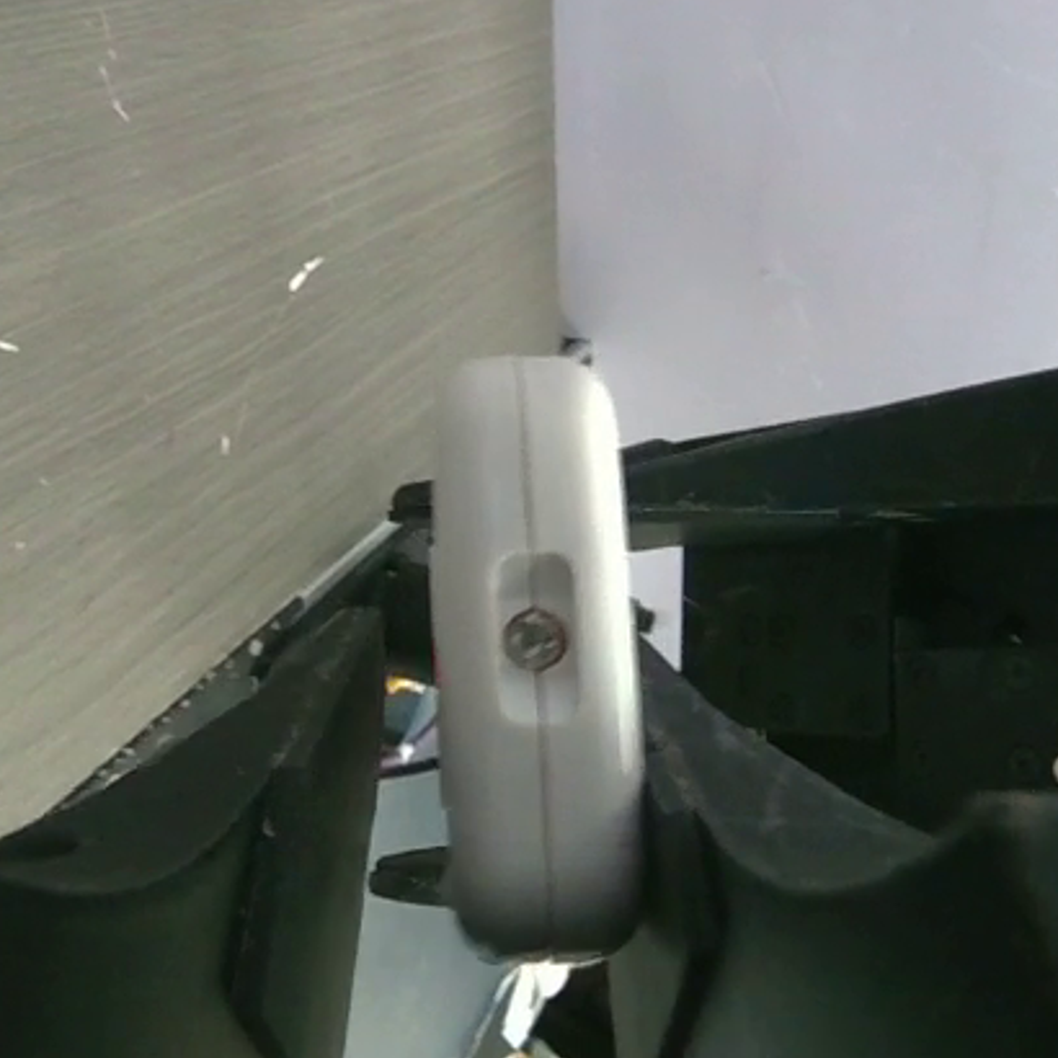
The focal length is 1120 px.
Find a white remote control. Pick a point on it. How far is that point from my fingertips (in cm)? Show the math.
Where the fingertips would meet: pixel (474, 620), depth ~ 14.9 cm
White remote control: pixel (532, 610), depth ~ 9.9 cm
Ahead = object depth - fingertip depth = 9.9 - 14.9 = -5.0 cm
Right of the fingertips ~ 0.6 cm
Down from the fingertips ~ -0.7 cm
Straight-line distance = sqrt(ahead**2 + right**2 + down**2) = sqrt((-5.0)**2 + 0.6**2 + (-0.7)**2) = 5.1 cm
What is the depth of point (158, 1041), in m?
0.062
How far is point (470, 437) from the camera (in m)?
0.102
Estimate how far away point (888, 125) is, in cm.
66.6
